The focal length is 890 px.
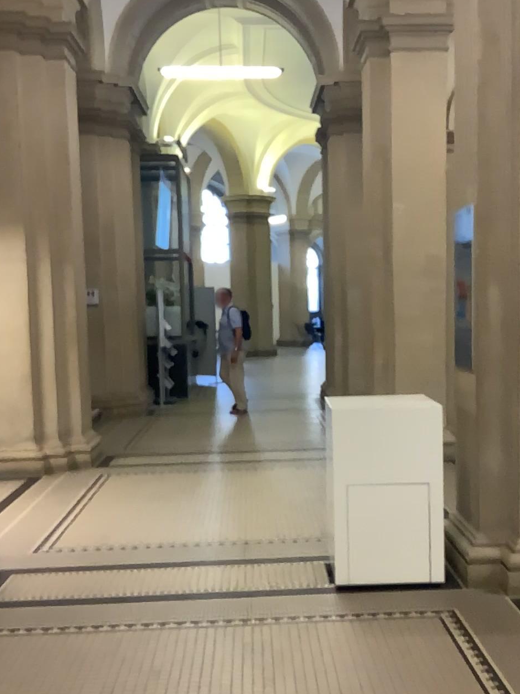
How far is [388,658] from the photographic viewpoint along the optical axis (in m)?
3.80

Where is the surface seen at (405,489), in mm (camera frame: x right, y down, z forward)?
(773, 760, 4679)

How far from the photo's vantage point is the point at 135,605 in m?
4.55

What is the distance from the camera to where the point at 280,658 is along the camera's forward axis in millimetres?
3834

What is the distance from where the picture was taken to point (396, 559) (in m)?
4.70

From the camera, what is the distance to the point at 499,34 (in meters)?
4.71

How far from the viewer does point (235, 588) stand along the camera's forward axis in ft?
15.6

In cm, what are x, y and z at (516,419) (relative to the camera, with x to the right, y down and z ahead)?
(138, 39, 471)

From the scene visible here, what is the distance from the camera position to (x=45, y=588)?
4804 mm

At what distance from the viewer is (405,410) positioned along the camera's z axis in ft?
15.6

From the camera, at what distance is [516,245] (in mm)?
4626

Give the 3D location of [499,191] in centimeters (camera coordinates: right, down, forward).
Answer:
(129, -83, 472)
